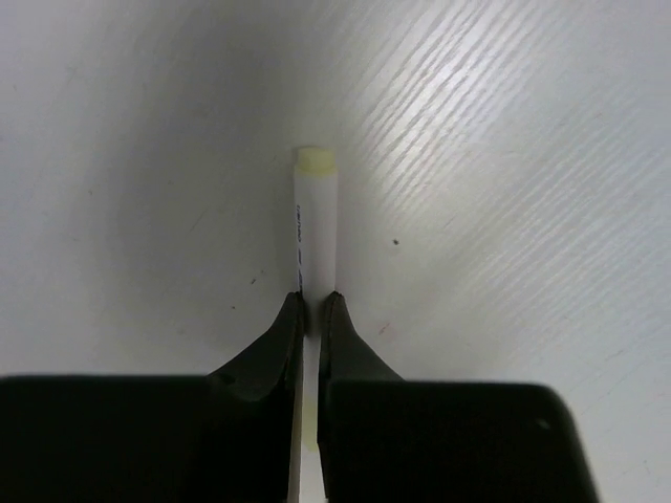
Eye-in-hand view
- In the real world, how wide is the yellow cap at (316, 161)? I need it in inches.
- 0.4 in.
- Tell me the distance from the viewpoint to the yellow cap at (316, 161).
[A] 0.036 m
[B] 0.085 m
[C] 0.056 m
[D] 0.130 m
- D
